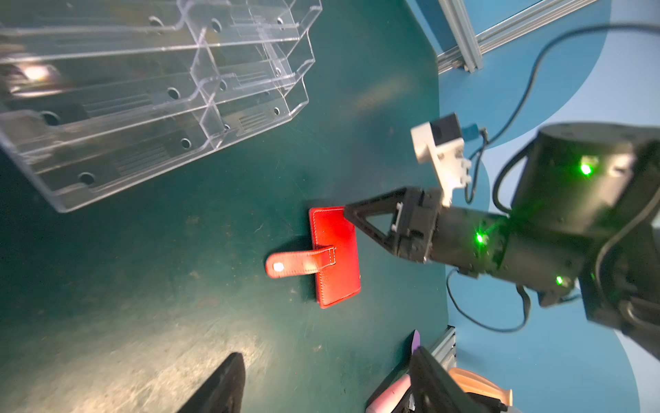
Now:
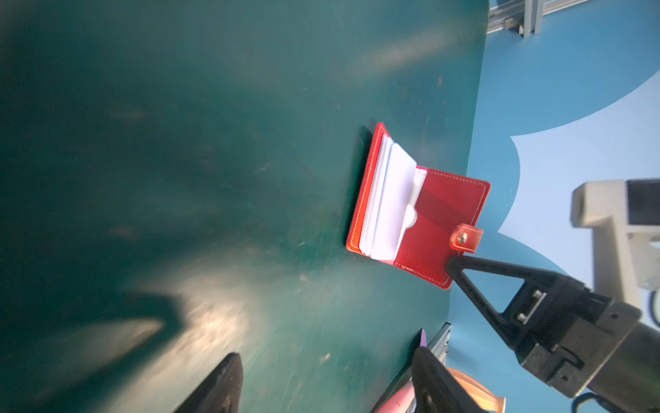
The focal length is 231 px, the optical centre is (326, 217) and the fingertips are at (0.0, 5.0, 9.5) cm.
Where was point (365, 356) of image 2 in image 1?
[355, 350]
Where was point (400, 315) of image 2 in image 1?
[392, 318]
